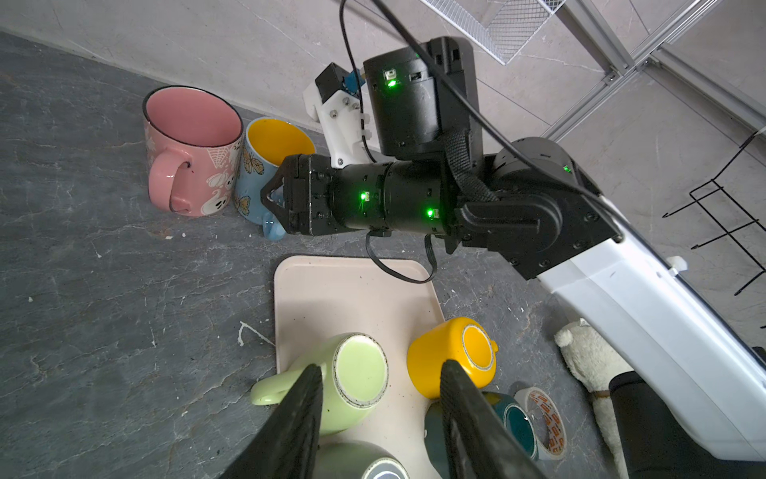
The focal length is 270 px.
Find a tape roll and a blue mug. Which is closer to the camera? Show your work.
Tape roll: at (543, 422), depth ~ 45.8 cm
Blue mug: at (270, 149), depth ~ 36.5 cm
Compare the depths: 36.5 < 45.8
Answer: blue mug
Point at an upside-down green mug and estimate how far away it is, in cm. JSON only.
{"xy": [356, 373], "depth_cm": 23.6}
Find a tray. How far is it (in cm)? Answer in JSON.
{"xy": [352, 290], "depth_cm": 40.1}
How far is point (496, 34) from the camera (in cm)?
48.3
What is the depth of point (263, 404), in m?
0.25
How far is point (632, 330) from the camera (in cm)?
18.0
